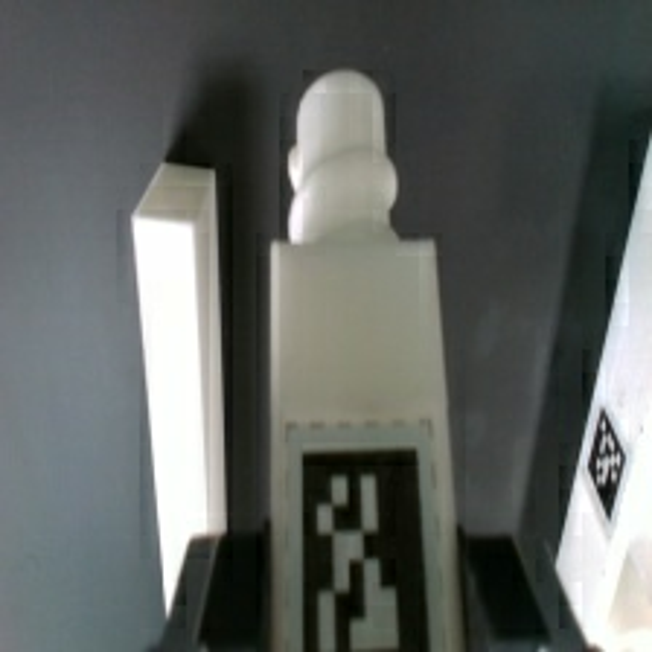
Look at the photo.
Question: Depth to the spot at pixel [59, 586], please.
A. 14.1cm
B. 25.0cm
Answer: B

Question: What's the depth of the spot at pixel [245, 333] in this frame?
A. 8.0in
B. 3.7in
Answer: A

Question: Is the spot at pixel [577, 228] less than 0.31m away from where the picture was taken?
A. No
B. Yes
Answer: B

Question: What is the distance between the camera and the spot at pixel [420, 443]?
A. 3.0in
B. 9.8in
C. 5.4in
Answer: A

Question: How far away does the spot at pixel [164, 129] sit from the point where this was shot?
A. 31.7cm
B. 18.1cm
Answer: B

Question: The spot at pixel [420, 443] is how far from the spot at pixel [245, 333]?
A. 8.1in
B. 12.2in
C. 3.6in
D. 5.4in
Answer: D

